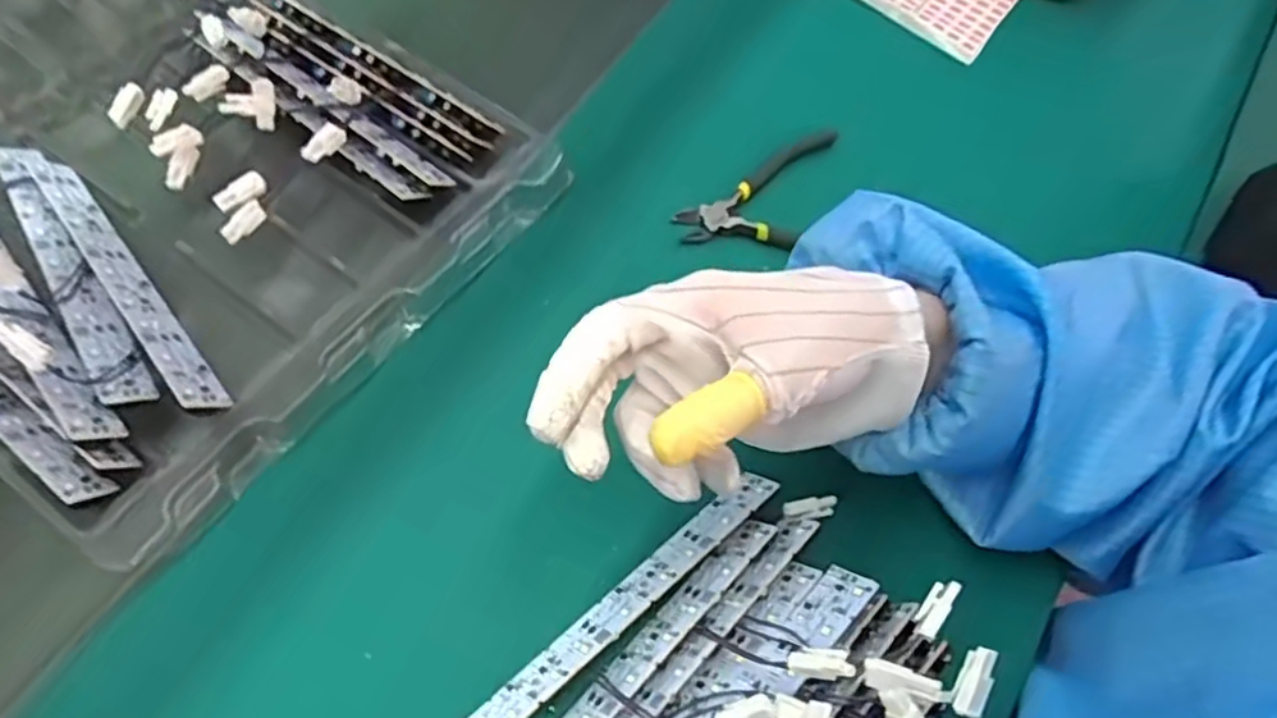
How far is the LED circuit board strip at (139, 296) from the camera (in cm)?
39.8
